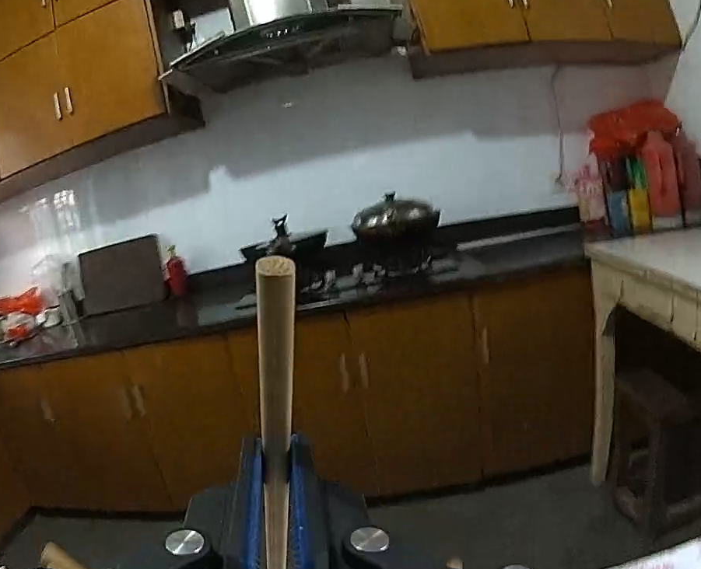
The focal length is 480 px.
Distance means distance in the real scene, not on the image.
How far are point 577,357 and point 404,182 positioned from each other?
94.5 cm

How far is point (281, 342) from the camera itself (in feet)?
0.31

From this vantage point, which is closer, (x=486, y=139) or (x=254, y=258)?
(x=254, y=258)

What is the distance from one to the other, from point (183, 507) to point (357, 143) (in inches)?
61.91

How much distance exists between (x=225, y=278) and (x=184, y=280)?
172 millimetres

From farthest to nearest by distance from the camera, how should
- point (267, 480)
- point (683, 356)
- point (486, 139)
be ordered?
point (486, 139), point (683, 356), point (267, 480)

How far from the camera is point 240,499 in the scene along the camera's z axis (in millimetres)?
87

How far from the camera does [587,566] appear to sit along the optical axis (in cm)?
105.0

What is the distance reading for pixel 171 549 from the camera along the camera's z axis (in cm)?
6.9

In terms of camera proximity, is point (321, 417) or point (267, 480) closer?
point (267, 480)

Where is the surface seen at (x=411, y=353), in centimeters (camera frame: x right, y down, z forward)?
(18.8, 20.5, 143.7)

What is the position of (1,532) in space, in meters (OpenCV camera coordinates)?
(-1.408, 1.012, 1.386)

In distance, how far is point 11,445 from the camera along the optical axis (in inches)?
61.19

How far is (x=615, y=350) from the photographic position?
4.353ft

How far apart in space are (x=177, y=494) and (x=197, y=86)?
5.104ft

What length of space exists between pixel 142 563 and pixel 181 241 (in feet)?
6.68

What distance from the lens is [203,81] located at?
5.367ft

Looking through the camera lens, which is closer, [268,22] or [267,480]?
[267,480]

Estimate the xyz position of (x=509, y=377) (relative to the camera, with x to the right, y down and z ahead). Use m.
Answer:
(0.510, 0.281, 1.444)

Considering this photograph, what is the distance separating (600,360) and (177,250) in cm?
169.4

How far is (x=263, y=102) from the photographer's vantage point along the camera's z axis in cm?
186.7

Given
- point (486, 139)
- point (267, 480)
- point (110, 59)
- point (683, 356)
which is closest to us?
point (267, 480)

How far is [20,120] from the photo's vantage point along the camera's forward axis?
1.52 m
